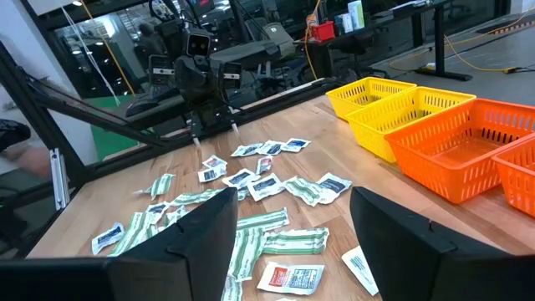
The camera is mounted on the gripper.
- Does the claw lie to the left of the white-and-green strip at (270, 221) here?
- no
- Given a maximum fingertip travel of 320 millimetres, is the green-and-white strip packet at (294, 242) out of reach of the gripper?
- no
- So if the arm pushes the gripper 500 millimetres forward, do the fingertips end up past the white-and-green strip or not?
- yes
